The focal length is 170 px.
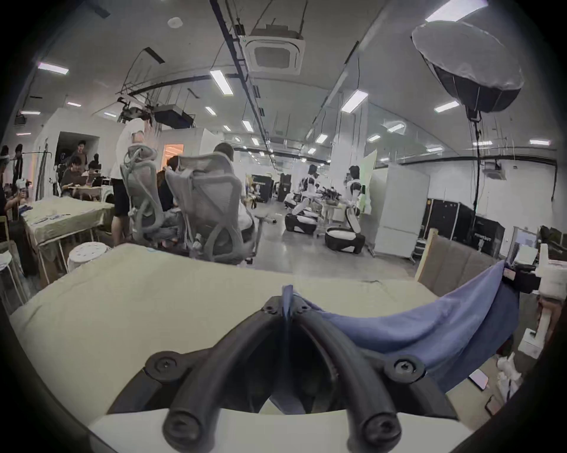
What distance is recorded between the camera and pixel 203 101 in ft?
16.088

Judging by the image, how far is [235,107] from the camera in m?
5.325

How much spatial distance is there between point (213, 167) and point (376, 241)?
116.18 inches

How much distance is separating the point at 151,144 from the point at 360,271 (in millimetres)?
7612

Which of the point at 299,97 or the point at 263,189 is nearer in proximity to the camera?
the point at 299,97

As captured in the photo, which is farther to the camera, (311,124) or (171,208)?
(311,124)

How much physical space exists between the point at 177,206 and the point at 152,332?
125.5cm

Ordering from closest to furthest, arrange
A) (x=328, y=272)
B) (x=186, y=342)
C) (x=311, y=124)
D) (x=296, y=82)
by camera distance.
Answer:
(x=186, y=342) < (x=328, y=272) < (x=296, y=82) < (x=311, y=124)

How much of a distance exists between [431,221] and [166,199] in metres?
5.035

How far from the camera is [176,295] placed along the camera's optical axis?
1.657 feet

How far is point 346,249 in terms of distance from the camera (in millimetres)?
2788

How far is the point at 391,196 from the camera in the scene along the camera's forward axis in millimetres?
2579

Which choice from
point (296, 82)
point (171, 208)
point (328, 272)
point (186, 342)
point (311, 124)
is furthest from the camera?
point (311, 124)

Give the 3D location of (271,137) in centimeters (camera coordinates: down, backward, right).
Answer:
(-407.7, -692.1, -56.7)

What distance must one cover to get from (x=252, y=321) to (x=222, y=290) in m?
0.612

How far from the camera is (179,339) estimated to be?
0.333 metres

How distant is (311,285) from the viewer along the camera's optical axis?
75.9 centimetres

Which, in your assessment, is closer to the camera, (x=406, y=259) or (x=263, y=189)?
(x=406, y=259)

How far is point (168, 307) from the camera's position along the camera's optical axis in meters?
0.436

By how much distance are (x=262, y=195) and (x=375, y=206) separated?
476.2 centimetres

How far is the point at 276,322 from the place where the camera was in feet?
0.281

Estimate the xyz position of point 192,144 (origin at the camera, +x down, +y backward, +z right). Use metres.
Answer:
(-2.984, -5.049, -3.331)

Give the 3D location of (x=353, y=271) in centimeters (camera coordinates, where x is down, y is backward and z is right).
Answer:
(61.0, -215.0, 96.5)
